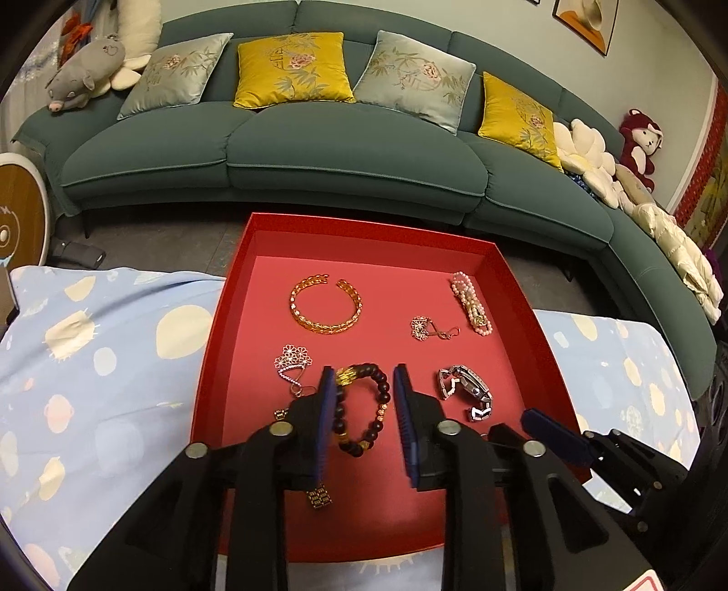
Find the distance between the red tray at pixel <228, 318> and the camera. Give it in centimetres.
17.1 cm
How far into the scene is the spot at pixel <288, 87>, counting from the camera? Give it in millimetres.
692 mm
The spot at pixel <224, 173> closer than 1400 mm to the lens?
yes
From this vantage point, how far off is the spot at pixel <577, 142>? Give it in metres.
0.925 m
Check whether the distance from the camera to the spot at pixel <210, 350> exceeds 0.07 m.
yes
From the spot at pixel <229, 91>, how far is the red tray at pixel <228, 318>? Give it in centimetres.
108.0 cm
